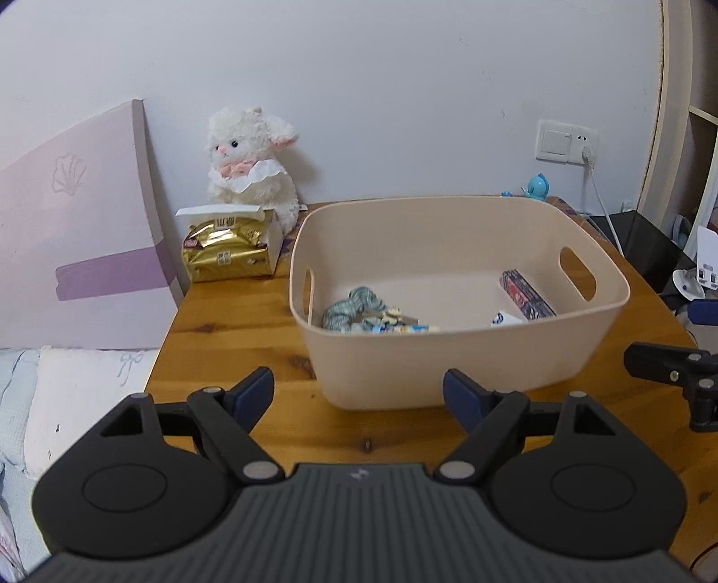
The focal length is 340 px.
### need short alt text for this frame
Gripper facing a beige bin on a wooden table

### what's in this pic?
A robot gripper's view of a wooden table by a wall, with a big pale bin holding a few small items, a gold packet and a fluffy white stuffed animal behind it.

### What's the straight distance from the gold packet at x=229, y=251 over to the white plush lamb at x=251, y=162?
My estimate is 15.5cm.

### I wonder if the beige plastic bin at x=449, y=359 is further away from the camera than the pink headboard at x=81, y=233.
Nope.

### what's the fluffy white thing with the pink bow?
a plush lamb

